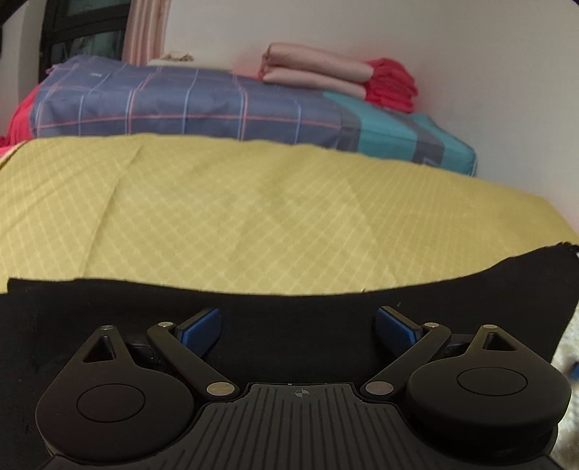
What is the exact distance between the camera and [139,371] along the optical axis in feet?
0.201

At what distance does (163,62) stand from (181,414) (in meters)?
1.291

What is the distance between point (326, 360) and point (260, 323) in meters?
0.042

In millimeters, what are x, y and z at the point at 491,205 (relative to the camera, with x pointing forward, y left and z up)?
(395, -361, 72)

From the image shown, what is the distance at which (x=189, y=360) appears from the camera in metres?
0.075

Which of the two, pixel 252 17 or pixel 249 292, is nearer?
pixel 249 292

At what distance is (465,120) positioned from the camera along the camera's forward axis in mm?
1023

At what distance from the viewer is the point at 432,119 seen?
1.220 meters

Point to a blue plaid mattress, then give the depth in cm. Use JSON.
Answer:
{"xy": [181, 105], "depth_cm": 62.0}

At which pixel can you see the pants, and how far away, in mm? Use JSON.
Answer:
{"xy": [289, 311], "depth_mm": 153}

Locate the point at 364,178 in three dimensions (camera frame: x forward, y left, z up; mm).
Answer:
(329, -89, 84)

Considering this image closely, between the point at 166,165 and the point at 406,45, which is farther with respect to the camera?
the point at 406,45

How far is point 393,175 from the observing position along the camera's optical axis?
1.199 feet

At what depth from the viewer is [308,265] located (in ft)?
0.686

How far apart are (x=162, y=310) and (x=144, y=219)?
0.300 ft

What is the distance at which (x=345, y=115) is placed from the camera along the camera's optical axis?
0.791 metres

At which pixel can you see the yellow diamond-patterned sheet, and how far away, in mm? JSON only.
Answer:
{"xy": [253, 217], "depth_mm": 230}

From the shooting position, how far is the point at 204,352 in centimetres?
11.7

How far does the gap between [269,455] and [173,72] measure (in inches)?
44.91

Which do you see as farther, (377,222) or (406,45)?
(406,45)
